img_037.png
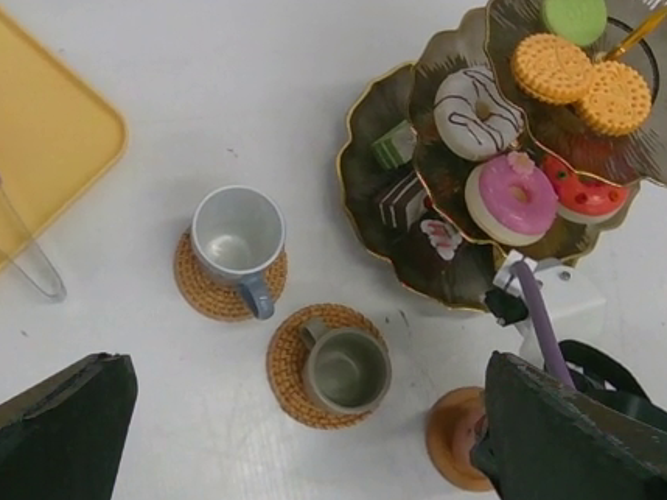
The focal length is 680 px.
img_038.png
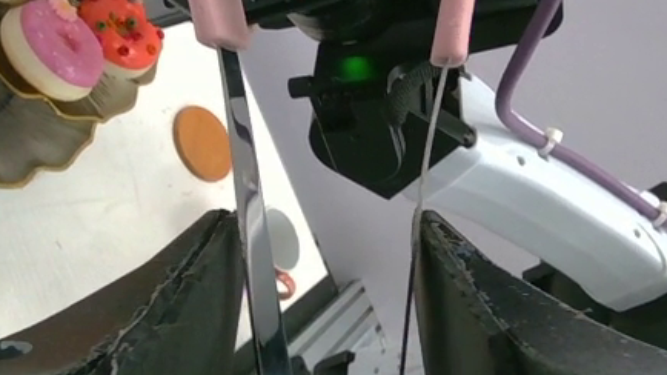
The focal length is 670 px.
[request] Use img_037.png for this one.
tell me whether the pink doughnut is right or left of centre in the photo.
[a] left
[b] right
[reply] [b] right
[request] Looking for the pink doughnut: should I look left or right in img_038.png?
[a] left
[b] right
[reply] [a] left
